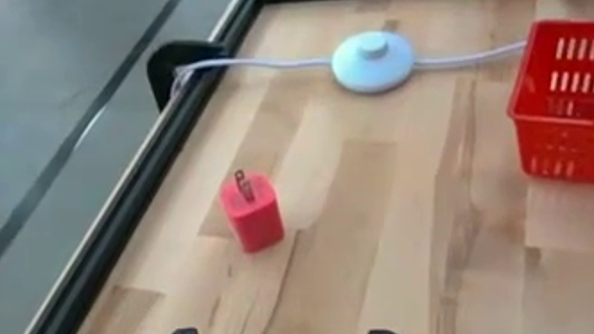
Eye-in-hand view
In reality, the small red block is 0.035 meters wide.
The overall length of the small red block works out to 0.055 meters.
Looking through the camera, the small red block is about 0.382 meters away.
